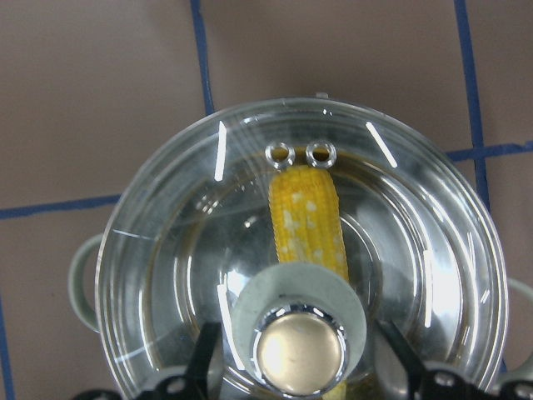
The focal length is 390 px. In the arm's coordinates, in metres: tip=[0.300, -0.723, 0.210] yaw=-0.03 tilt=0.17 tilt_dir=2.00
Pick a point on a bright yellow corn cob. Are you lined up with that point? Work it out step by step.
Bright yellow corn cob: pixel (302, 195)
Going straight down, the gripper lands at: (296, 331)
Offset right in the picture ~ 0.005 m
Offset up in the picture ~ 0.065 m
Picture right, in the arm's axes = (cos(yaw), sin(yaw)) = (cos(-0.03), sin(-0.03)) = (1.000, -0.030)
Picture up, in the arm's axes = (-sin(yaw), cos(yaw)) = (0.030, 1.000)
Move = offset right * picture right + offset up * picture up = 0.005 * (1.000, -0.030) + 0.065 * (0.030, 1.000) = (0.007, 0.065) m
Goal = tip + move = (0.300, -0.723) + (0.007, 0.065) = (0.307, -0.658) m
Distance to move = sqrt(0.007**2 + 0.065**2) = 0.065 m
Lined up (within 0.02 m)? 0.065 >= 0.02, so no
